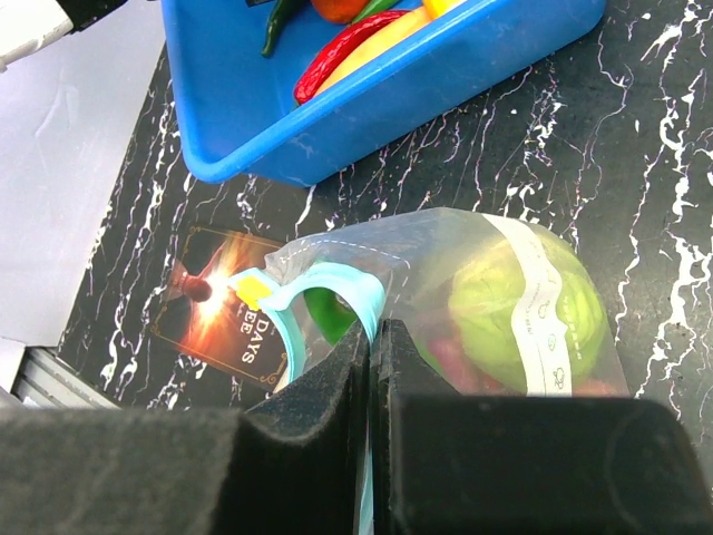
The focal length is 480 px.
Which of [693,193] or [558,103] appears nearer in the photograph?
[693,193]

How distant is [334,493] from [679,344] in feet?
1.100

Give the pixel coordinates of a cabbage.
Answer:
[518, 295]

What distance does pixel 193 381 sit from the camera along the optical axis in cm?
55.7

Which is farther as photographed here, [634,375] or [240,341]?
[240,341]

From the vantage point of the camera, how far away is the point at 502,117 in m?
0.421

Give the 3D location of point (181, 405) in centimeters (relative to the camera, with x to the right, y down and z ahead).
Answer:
(-19.6, 15.5, 55.9)

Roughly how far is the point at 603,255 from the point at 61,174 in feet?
2.248

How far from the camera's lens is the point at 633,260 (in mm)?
344

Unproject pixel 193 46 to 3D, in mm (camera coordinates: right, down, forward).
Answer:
(-159, -217, 491)

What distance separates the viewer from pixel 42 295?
2.349ft

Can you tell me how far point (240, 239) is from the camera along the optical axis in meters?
0.553

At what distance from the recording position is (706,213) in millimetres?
324

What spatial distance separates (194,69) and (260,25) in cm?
16.1

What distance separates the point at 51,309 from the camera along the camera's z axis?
28.26 inches

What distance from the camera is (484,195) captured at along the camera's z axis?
1.367 feet

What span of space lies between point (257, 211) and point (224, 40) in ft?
0.609

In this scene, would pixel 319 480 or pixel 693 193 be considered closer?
pixel 319 480
